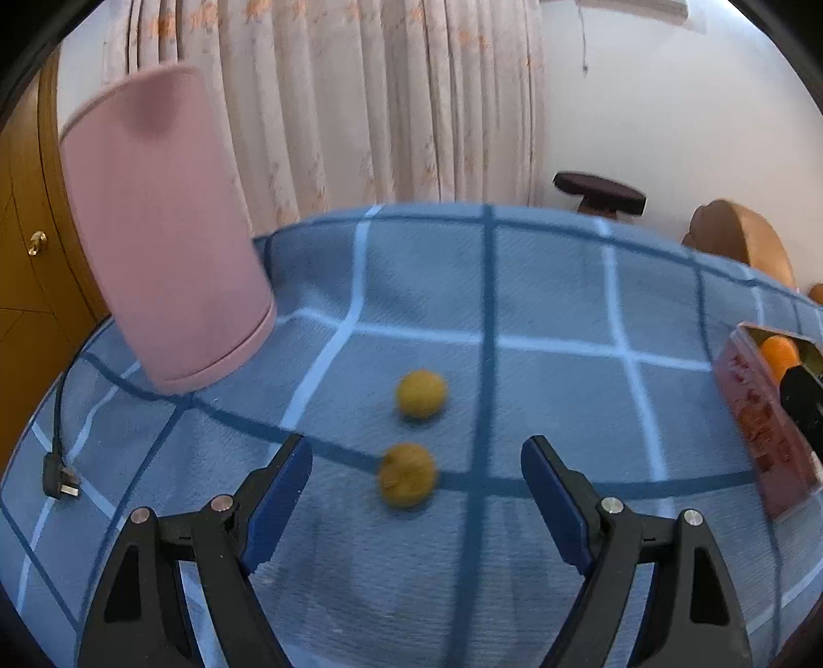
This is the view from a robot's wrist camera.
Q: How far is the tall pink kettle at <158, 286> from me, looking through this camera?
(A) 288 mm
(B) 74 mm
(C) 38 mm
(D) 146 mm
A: D
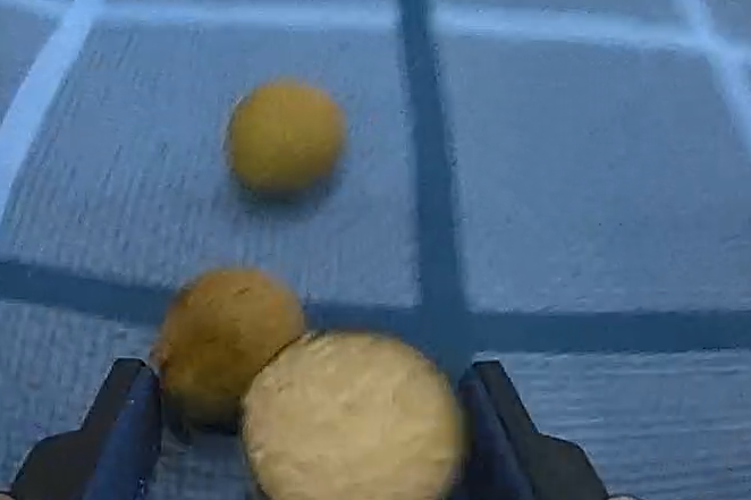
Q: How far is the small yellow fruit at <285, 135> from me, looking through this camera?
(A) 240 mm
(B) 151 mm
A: B
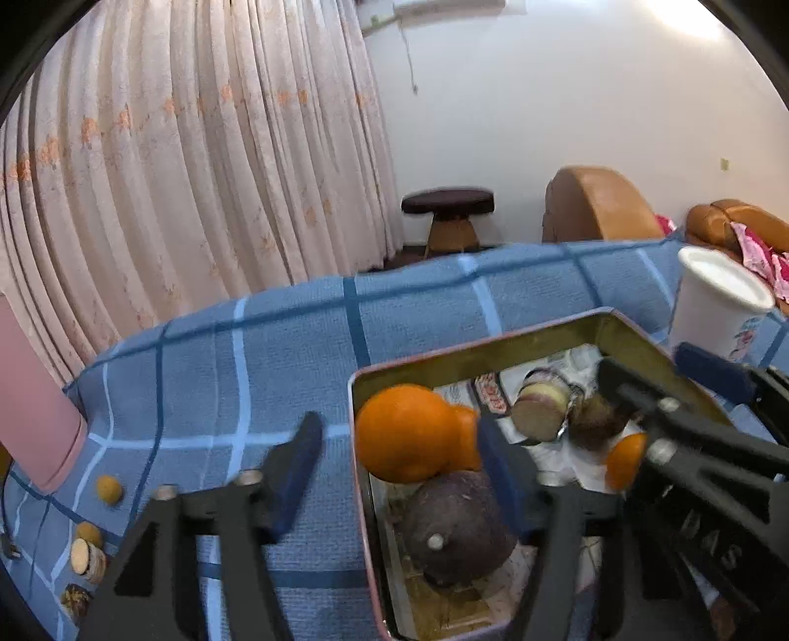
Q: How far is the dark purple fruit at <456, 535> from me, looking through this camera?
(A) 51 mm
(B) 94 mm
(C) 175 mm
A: B
